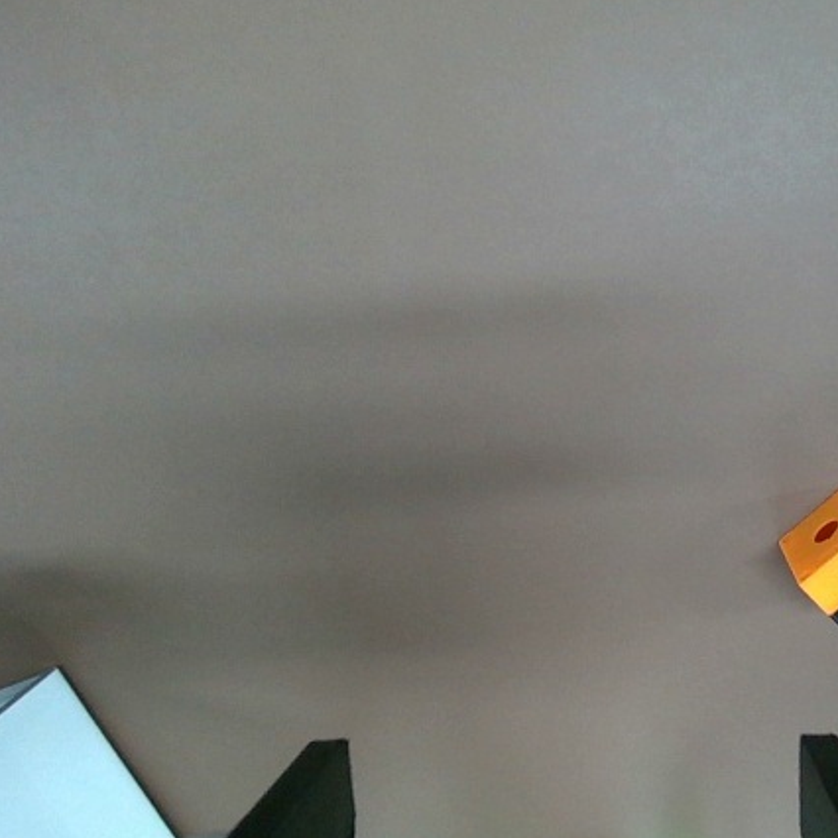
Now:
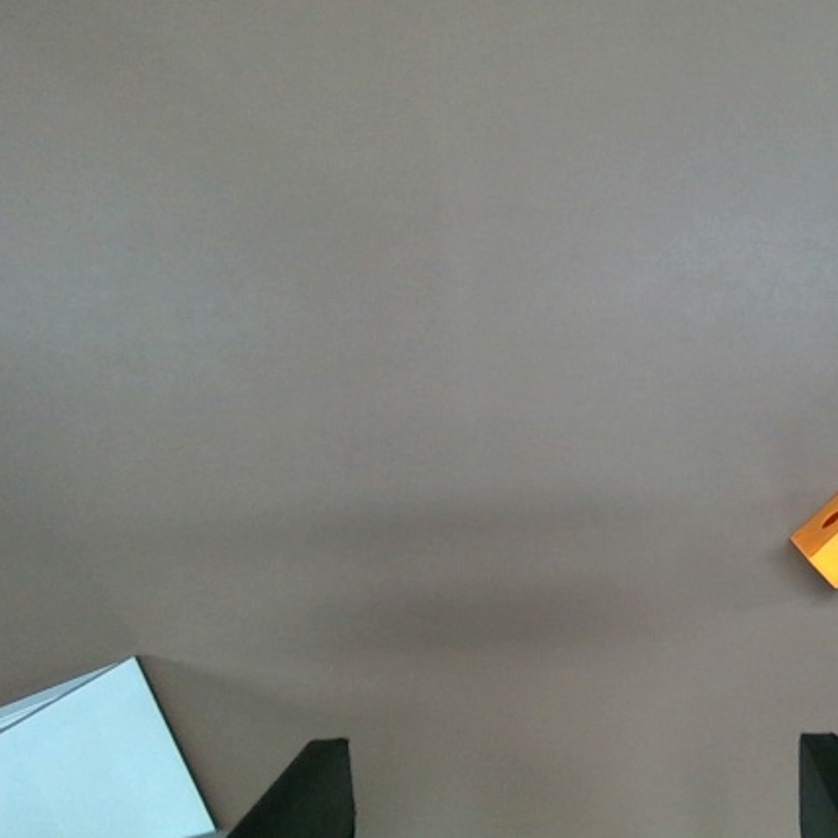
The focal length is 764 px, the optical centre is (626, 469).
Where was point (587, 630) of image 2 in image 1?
[554, 637]
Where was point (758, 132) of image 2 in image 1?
[756, 64]
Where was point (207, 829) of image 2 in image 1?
[162, 833]
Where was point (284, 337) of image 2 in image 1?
[184, 319]
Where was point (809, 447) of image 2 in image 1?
[804, 445]
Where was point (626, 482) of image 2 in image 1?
[595, 484]
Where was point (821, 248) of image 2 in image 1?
[828, 213]
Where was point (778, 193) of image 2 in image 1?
[778, 144]
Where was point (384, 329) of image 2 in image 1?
[304, 310]
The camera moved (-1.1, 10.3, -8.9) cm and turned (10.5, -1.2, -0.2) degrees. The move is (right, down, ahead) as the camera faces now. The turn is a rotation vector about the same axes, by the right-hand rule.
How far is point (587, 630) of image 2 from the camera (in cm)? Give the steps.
Same point in image 1: (554, 637)
Lens distortion: small
Corrected for the turn = (554, 637) rotated by (-10.5, 1.2, 0.2) degrees = (565, 791)
Parallax in y = 791 - 630 = 161 px
Pixels from centre = 791 - 469 = 322 px
Depth = (focal length · move down - pixels from centre · move ahead) / parallax = (764 · 10.3 - 322 · (-8.9)) / 161 = (7869.2 - (-2865.8)) / 161 = 10735 / 161 = 66.7 cm
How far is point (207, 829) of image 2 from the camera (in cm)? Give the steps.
Same point in image 1: (162, 833)
Lens distortion: small
Corrected for the turn = (162, 833) rotated by (-10.5, 1.2, 0.2) degrees = (131, 1015)
Parallax in y = 1015 - 829 = 186 px
Pixels from centre = 1015 - 469 = 546 px
Depth = (focal length · move down - pixels from centre · move ahead) / parallax = (764 · 10.3 - 546 · (-8.9)) / 186 = (7869.2 - (-4859.4)) / 186 = 12728.6 / 186 = 68.4 cm
